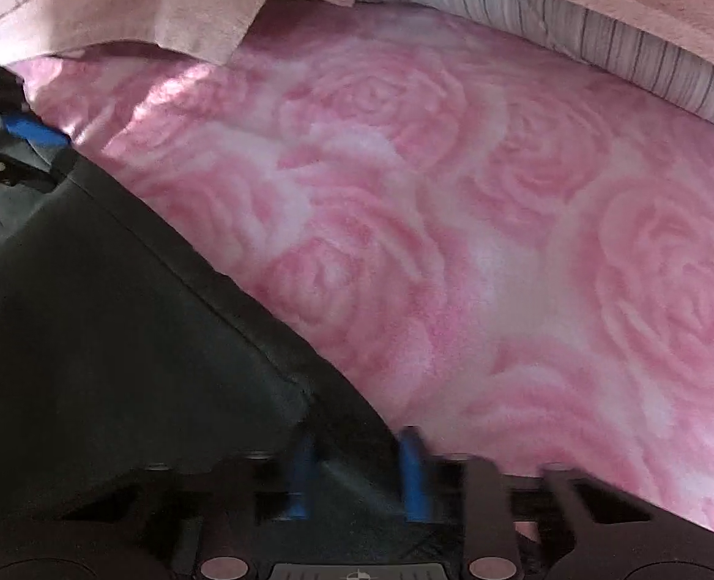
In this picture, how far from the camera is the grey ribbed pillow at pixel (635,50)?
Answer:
205 millimeters
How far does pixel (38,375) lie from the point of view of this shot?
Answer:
172 millimeters
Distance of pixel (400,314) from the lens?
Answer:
168 millimeters
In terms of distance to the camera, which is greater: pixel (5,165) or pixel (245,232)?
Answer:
pixel (5,165)
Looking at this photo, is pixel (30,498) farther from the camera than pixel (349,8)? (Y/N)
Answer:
N
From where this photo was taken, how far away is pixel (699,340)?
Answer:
149 millimeters
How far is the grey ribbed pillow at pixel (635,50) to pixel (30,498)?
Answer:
378 millimeters
